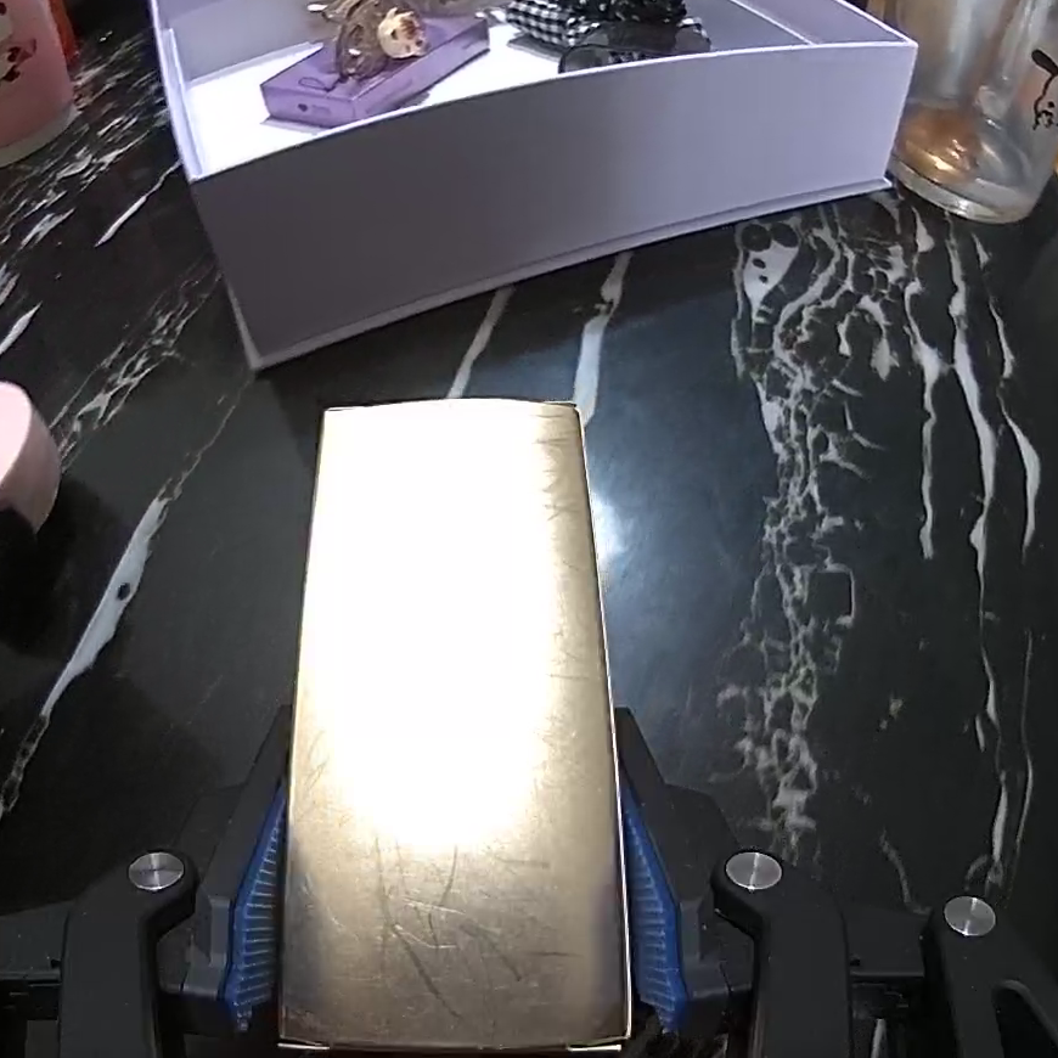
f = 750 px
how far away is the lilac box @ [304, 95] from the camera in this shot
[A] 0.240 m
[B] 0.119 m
[A]
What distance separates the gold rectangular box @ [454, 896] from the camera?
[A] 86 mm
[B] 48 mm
[A]
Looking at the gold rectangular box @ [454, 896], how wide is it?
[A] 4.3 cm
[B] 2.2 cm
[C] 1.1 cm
[A]
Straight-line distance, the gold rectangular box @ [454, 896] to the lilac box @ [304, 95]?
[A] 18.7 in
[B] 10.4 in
[B]
